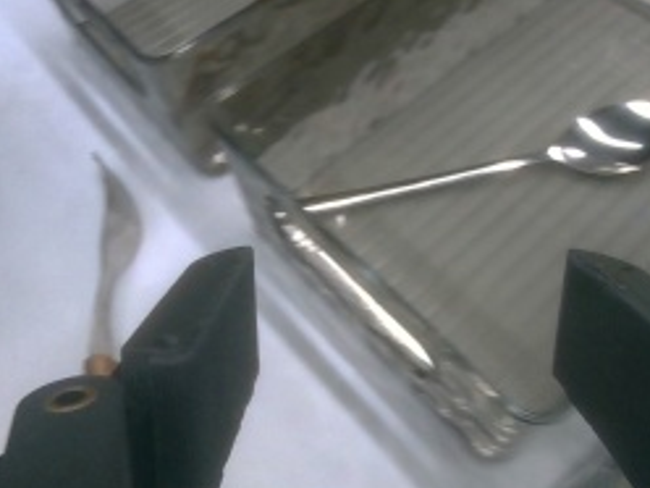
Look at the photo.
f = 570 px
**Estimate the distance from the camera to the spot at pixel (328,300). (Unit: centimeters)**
Around 23.8cm.

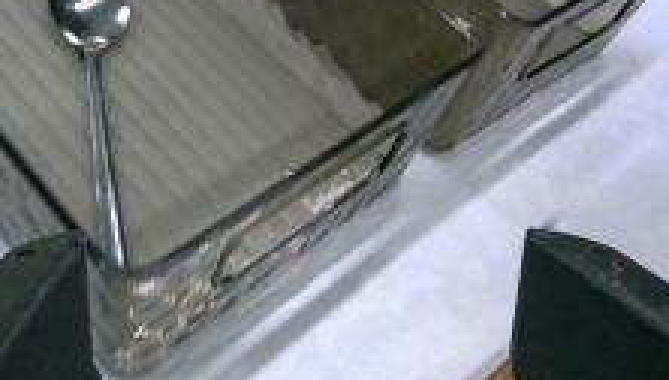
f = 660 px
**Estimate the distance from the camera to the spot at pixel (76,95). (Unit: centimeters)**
Around 26.8cm.

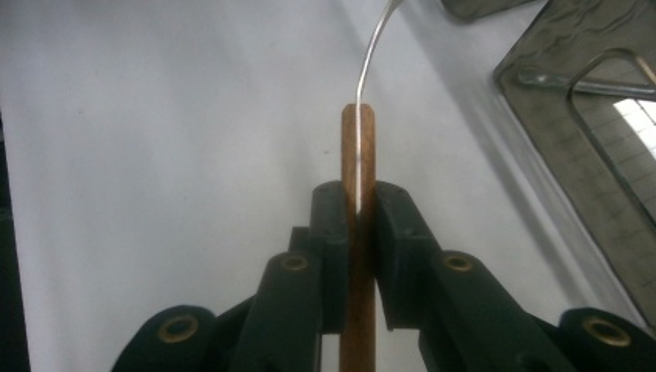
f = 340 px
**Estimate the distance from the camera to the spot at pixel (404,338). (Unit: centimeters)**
Around 13.9cm.

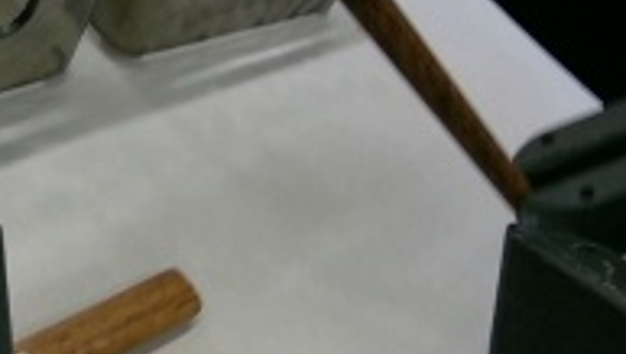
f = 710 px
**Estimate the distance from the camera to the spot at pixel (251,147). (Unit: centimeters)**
Around 27.7cm.

